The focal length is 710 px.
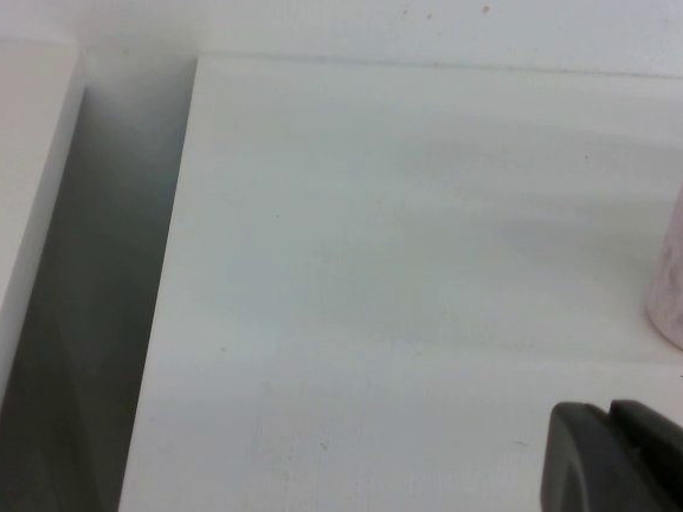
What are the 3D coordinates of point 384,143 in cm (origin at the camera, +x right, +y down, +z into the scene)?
(2.9, -7.7, 49.3)

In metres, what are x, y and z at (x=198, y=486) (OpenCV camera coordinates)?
(-0.056, 0.090, 0.277)

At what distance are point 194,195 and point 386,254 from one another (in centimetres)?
12.1

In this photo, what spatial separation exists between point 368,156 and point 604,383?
0.216m

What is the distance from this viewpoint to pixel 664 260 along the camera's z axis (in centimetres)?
36.2

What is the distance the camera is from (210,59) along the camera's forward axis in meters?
0.569

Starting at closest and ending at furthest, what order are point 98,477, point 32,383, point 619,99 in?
1. point 619,99
2. point 32,383
3. point 98,477

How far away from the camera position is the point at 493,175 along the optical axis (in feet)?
1.557

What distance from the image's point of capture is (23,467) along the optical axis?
2.998ft

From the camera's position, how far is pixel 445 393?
1.069 ft

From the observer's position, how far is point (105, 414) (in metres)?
0.860

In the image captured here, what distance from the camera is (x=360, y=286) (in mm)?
376

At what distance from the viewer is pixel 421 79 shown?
57.5 cm

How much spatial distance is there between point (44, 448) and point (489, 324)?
726 millimetres

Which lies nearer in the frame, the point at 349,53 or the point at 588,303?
the point at 588,303

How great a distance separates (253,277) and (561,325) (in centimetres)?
16.0

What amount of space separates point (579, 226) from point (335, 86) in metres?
0.218

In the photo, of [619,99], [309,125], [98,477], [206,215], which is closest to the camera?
[206,215]

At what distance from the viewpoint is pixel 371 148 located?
48.8 centimetres

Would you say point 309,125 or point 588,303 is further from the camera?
point 309,125

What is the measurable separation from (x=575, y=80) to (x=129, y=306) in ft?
1.593

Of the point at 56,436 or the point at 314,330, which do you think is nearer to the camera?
the point at 314,330

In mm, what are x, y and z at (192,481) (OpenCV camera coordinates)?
(-59, 89, 279)
